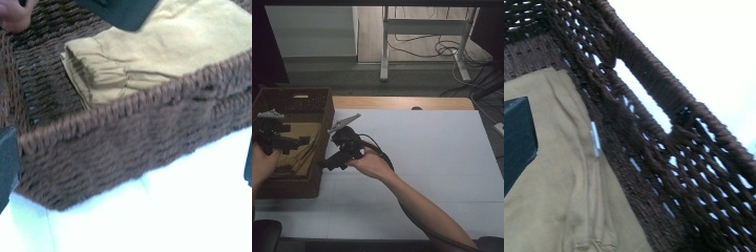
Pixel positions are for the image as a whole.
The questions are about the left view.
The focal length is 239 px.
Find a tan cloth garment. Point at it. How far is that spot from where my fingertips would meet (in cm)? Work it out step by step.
Where the fingertips would meet: pixel (128, 134), depth ≈ 11.2 cm
Tan cloth garment: pixel (173, 41), depth ≈ 28.1 cm
Forward = object depth - fingertip depth = 28.1 - 11.2 = 16.9 cm
Right of the fingertips ≈ 6.7 cm
Down from the fingertips ≈ -10.0 cm
Straight-line distance = √(forward² + right² + down²) = √(16.9² + 6.7² + (-10.0)²) = 20.7 cm
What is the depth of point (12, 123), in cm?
20.6
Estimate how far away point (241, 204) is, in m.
0.19
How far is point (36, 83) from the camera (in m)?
0.31
